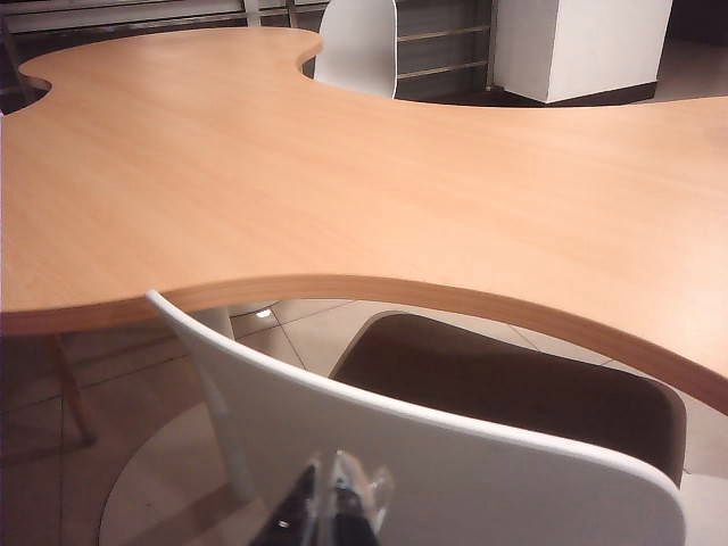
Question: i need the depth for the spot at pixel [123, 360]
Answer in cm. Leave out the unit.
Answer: 151.7

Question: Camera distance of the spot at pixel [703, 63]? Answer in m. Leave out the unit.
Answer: 4.029

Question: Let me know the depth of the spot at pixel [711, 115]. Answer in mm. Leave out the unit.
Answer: 683

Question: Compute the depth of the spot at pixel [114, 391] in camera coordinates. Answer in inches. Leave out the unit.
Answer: 55.5

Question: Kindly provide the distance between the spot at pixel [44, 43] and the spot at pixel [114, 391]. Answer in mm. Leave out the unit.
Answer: 1967

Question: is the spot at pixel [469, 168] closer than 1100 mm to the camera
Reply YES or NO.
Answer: YES.

